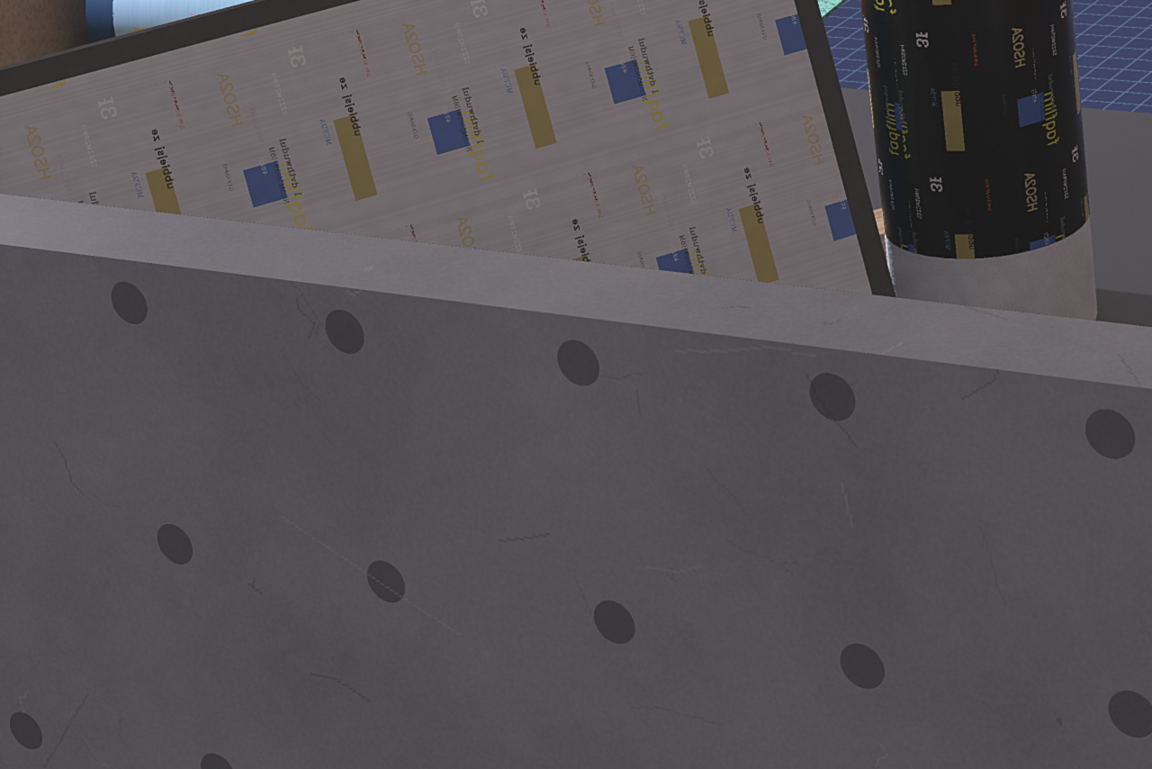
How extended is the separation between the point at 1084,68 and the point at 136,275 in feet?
12.087

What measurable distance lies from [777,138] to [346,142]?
6.16 inches

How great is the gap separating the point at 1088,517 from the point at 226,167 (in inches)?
27.85

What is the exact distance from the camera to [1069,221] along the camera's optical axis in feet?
4.456

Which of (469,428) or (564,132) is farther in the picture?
(564,132)

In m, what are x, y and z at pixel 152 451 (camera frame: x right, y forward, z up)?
(-0.072, 0.639, -0.011)

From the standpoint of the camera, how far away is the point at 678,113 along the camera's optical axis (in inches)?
50.20

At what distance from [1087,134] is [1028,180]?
0.237 m

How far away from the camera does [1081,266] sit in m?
1.370

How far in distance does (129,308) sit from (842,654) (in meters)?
0.139

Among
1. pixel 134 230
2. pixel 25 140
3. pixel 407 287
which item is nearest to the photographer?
pixel 407 287

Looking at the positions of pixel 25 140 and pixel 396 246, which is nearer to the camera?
pixel 396 246

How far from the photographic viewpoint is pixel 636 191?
1.269 metres

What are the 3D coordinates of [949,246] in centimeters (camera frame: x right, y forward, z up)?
(13.5, 135.3, 5.0)

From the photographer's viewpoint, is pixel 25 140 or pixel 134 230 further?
pixel 25 140

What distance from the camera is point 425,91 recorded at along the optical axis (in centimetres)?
124.0

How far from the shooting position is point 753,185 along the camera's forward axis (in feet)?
4.217

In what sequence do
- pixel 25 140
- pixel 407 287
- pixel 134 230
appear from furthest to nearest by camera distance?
pixel 25 140
pixel 134 230
pixel 407 287

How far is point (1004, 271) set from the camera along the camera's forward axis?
1353mm

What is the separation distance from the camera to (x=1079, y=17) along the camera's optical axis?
440.4 centimetres

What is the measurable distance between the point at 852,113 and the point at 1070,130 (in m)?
0.289

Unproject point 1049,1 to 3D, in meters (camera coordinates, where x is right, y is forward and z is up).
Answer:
(0.168, 1.325, 0.136)

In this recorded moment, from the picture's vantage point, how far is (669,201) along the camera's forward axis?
50.14 inches
